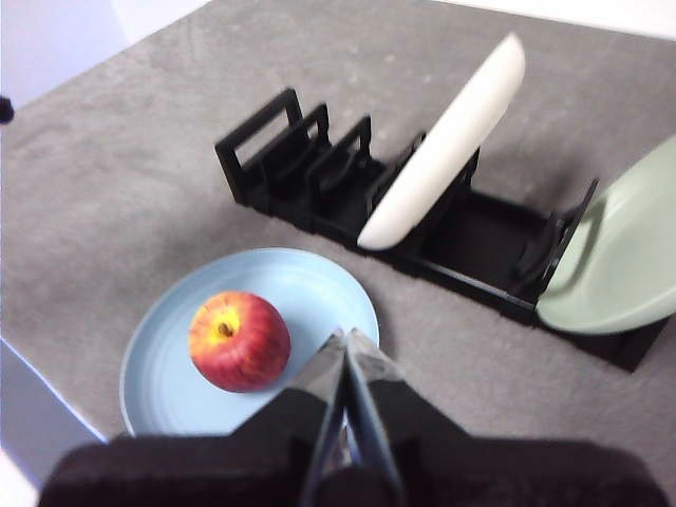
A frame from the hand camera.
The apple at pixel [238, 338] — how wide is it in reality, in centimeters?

7.2 cm.

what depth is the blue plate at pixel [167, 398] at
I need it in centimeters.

37.1 cm.

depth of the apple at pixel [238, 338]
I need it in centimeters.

32.5 cm.

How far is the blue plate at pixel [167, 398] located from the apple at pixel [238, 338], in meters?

0.097 m.

